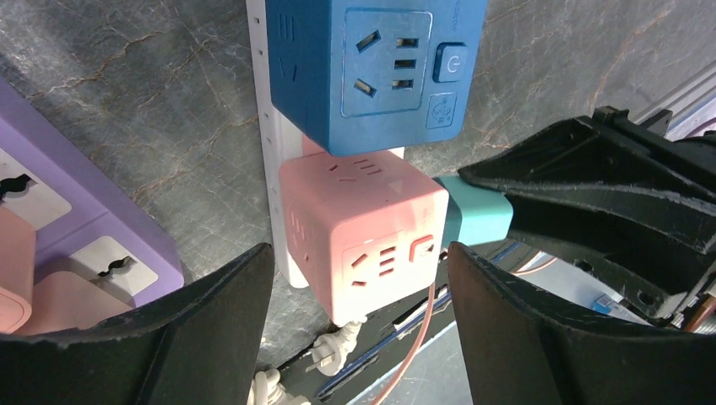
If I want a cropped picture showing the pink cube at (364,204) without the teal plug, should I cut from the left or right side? Right.
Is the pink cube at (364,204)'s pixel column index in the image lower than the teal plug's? Yes.
